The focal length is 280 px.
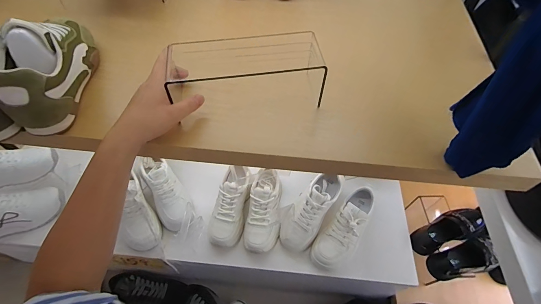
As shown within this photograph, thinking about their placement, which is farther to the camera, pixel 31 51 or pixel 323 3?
pixel 323 3

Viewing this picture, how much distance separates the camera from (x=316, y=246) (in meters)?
0.72

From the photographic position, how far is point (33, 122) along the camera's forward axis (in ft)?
1.21

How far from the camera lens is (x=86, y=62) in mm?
435

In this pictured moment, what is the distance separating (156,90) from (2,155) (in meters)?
0.66

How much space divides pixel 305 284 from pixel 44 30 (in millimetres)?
978

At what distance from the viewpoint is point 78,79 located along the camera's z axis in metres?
0.42

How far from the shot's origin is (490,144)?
0.32 meters

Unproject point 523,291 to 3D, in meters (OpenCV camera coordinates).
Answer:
(0.376, 0.207, 0.419)

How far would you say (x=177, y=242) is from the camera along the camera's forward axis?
73.6 centimetres

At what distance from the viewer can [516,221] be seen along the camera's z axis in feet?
1.51

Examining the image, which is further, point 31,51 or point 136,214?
point 136,214

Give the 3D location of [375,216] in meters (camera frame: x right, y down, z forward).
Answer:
(0.283, 0.175, 0.762)

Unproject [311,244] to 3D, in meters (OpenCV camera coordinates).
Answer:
(0.109, 0.245, 0.747)

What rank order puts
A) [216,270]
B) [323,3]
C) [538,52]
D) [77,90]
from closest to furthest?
[538,52] < [77,90] < [323,3] < [216,270]

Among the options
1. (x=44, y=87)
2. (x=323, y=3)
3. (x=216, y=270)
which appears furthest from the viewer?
(x=216, y=270)

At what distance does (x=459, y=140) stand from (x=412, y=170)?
0.236 feet

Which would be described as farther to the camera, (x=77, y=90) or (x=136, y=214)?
(x=136, y=214)

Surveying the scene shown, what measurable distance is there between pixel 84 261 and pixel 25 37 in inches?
11.44

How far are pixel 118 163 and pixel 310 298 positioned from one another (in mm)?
868

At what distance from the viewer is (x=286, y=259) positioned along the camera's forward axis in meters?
0.75

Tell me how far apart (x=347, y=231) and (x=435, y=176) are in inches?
13.94

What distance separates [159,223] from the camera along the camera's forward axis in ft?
2.46
